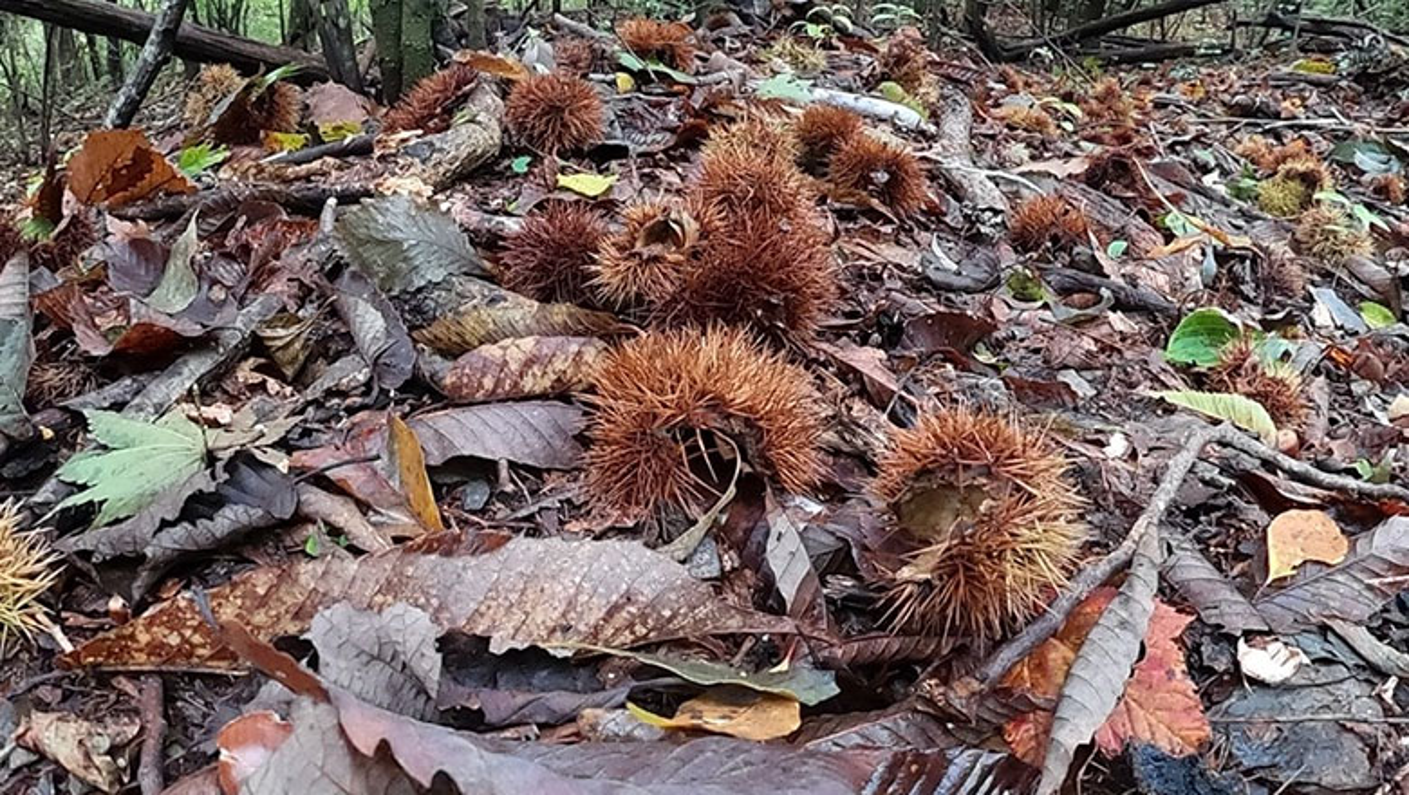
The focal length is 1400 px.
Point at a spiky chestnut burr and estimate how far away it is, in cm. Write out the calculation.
Pixel: (696, 421)
Opposite edges: (591, 441), (817, 398)
Size in the image = √((817 - 591)² + (441 - 398)²) = 230 px
Real size ≈ 6.4 cm
Distance = focal length · real size / size in the image = 1400 · 6.4 / 230 = 39.0 cm
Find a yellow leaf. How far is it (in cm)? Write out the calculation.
Pixel: (732, 714)
Opposite edges: (627, 709), (801, 714)
Size in the image = √((801 - 627)² + (714 - 709)²) = 174 px
Real size ≈ 4.0 cm
Distance = focal length · real size / size in the image = 1400 · 4.0 / 174 = 32.2 cm
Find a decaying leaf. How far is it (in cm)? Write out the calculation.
Pixel: (448, 597)
Opposite edges: (69, 656), (790, 624)
Size in the image = √((790 - 69)² + (656 - 624)²) = 722 px
Real size ≈ 18.0 cm
Distance = focal length · real size / size in the image = 1400 · 18.0 / 722 = 34.9 cm
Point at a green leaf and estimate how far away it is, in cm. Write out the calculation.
Pixel: (761, 680)
Opposite edges: (569, 647), (840, 691)
Size in the image = √((840 - 569)² + (691 - 647)²) = 275 px
Real size ≈ 6.5 cm
Distance = focal length · real size / size in the image = 1400 · 6.5 / 275 = 33.1 cm
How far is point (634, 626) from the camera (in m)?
0.345
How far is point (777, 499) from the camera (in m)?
0.395
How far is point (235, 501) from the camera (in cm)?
38.7
